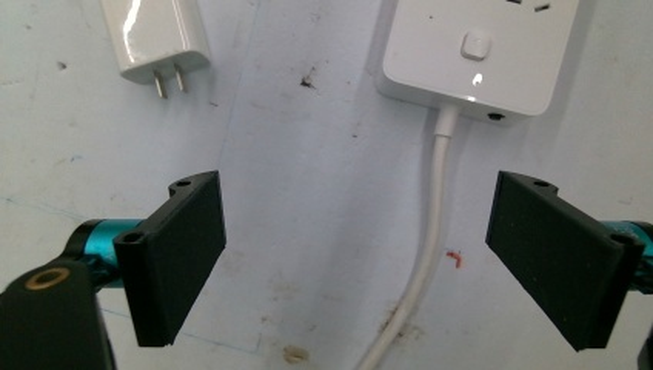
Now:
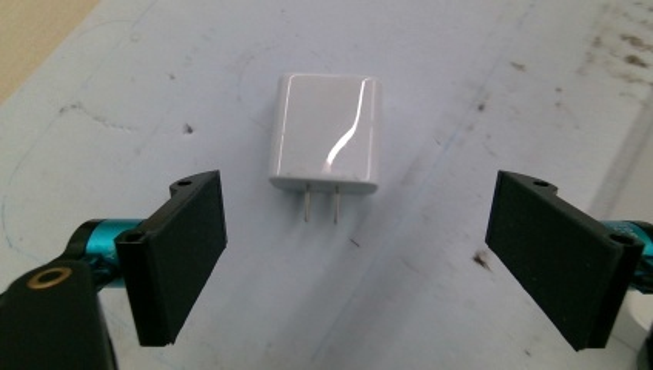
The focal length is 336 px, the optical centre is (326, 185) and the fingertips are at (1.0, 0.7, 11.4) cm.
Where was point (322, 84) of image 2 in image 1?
out of view
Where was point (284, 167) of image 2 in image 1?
[125, 62]
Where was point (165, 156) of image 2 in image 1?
[55, 92]
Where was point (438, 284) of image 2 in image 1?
[279, 111]
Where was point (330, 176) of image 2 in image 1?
[157, 56]
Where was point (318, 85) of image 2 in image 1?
out of view
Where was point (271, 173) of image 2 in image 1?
[120, 70]
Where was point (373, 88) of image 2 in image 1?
out of view
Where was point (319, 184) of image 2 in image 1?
[160, 67]
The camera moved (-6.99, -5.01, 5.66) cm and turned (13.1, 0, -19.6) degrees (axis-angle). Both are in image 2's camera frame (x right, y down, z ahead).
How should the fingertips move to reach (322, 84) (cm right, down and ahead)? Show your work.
In image 1: out of view, so can't triangulate
Depth by eye ~ 14.5 cm
Right of the camera = (x - centre x) * depth / focal length = (322 - 326) * 14.5 / 336 = -0.2 cm
Down from the camera = (y - centre y) * depth / focal length = (84 - 185) * 14.5 / 336 = -4.4 cm
From the fingertips = (right, down, depth) - fingertips = (-0.2, -4.4, 14.5) - (1.0, 0.7, 11.4) = (-1.2, -5.1, 3.1) cm
Between the fingers? no
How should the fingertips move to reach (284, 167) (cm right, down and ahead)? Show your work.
In image 1: (125, 62)
Lens distortion: small
With the camera's turn undone = (125, 62) rotated by (-13.1, 0, 19.6) degrees = (176, 88)
Parallax in x = 176 - 284 = -108 px
Pixels from centre = 176 - 326 = -150 px
Depth = (focal length * move right - pixels from centre * move ahead) / parallax = (336 * (-6.99) - (-150) * 5.66) / (-108) = (-2348.64 - (-849)) / (-108) = -1499.64 / (-108) = 13.9 cm
Right of the camera = (x - centre x) * depth / focal length = (284 - 326) * 13.9 / 336 = -1.7 cm
Down from the camera = (y - centre y) * depth / focal length = (167 - 185) * 13.9 / 336 = -0.7 cm
From the fingertips = (right, down, depth) - fingertips = (-1.7, -0.7, 13.9) - (1.0, 0.7, 11.4) = (-2.7, -1.4, 2.5) cm
Between the fingers? no
